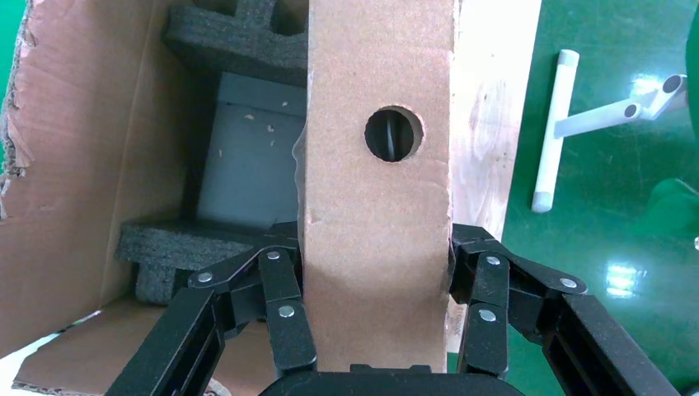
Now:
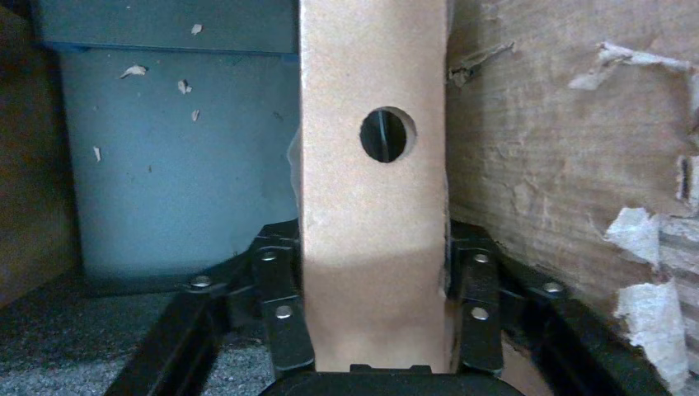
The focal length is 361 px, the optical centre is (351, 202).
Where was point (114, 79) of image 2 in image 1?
[239, 119]
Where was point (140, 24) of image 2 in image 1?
[259, 97]
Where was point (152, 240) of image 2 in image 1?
[234, 203]
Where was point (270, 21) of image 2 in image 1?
hidden
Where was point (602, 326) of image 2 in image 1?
on the gripper
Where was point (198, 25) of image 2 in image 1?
[285, 102]
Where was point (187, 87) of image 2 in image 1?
[272, 129]
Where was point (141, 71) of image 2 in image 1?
[252, 118]
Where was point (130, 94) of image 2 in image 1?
[244, 127]
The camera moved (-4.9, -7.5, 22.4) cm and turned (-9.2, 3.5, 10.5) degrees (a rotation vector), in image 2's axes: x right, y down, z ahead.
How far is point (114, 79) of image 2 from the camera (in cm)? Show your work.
Same point in image 1: (239, 119)
Lens distortion: small
Corrected for the turn = (239, 119) rotated by (9.2, -3.5, -10.5) degrees = (188, 79)
Disparity in x = 188 − 114 = 74 px
Pixels from centre = 188 − 351 = -163 px
Depth = (focal length × move right − pixels from centre × move ahead) ÷ disparity = (361 × (-4.9) − (-163) × 22.4) ÷ 74 = (-1768.9 − (-3651.2)) ÷ 74 = 1882.3 ÷ 74 = 25.4 cm
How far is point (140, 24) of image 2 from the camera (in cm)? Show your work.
Same point in image 1: (259, 97)
Lens distortion: small
Corrected for the turn = (259, 97) rotated by (9.2, -3.5, -10.5) degrees = (204, 51)
Disparity in x = 204 − 140 = 64 px
Pixels from centre = 204 − 351 = -147 px
Depth = (focal length × move right − pixels from centre × move ahead) ÷ disparity = (361 × (-4.9) − (-147) × 22.4) ÷ 64 = (-1768.9 − (-3292.8)) ÷ 64 = 1523.9 ÷ 64 = 23.8 cm
